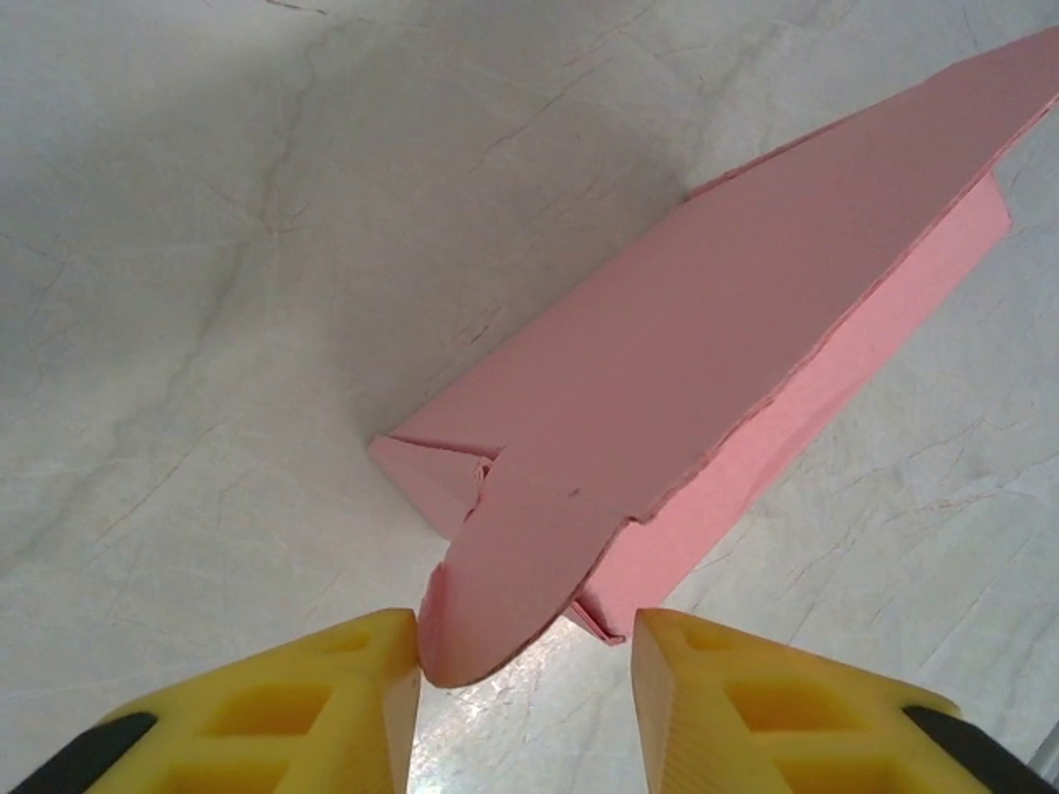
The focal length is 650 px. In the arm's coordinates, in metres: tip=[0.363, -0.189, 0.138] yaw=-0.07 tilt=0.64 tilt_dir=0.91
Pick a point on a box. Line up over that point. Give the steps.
Box: at (712, 364)
Going straight down, the gripper lands at: (377, 537)
Error right in the picture ≈ 0.024 m
Error up in the picture ≈ 0.040 m
Picture right, in the arm's axes = (cos(yaw), sin(yaw)) = (cos(-0.07), sin(-0.07)) = (0.998, -0.070)
Picture up, in the arm's axes = (-sin(yaw), cos(yaw)) = (0.070, 0.998)
Move = error right × picture right + error up × picture up = 0.024 × (0.998, -0.070) + 0.040 × (0.070, 0.998) = (0.027, 0.038) m
Goal = tip + move = (0.363, -0.189) + (0.027, 0.038) = (0.390, -0.151) m
Length of the move = √(0.027² + 0.038²) = 0.047 m
Lined up already (within 0.02 m)? 0.047 ≥ 0.02, so no
